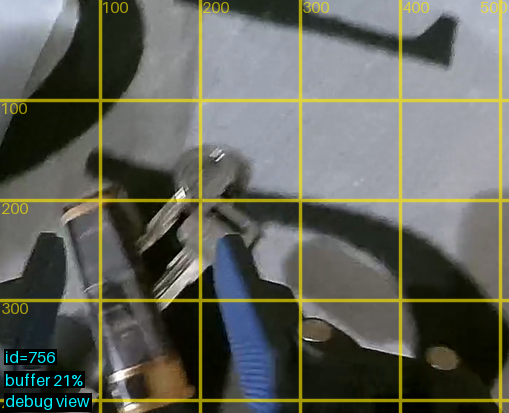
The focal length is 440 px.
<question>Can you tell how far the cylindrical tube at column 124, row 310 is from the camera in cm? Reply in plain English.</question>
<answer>Approximately 13.1 cm.</answer>
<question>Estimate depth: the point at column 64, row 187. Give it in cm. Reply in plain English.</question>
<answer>It's about 15.7 cm away.</answer>
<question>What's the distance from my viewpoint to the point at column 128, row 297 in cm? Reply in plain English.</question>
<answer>About 13.2 cm.</answer>
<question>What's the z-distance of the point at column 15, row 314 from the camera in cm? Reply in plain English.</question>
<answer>The camera is 7.7 cm from the point at column 15, row 314.</answer>
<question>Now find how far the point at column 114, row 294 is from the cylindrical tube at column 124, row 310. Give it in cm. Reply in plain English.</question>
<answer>Estimated: 0.6 cm.</answer>
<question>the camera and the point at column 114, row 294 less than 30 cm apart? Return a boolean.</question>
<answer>true</answer>
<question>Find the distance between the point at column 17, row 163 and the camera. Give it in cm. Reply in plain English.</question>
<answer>That's 15.7 cm.</answer>
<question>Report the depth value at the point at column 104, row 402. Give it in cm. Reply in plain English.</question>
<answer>I'd estimate 12.6 cm.</answer>
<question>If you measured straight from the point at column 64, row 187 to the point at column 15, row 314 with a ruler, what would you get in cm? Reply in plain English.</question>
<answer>Estimated: 8.9 cm.</answer>
